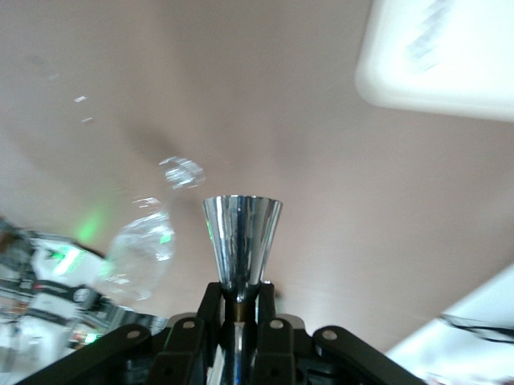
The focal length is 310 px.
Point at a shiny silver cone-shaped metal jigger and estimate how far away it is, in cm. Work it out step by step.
Location: (242, 222)
Opposite edges: (242, 196), (242, 301)
Apparent span = 301 − 196 = 105 px
Real span ≈ 5.0 cm
Distance from the camera = focal length × real span ÷ apparent span = 310 × 5.0 ÷ 105 = 14.8 cm
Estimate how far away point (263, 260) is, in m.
0.15
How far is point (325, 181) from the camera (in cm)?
43.6
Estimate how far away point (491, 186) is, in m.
0.37
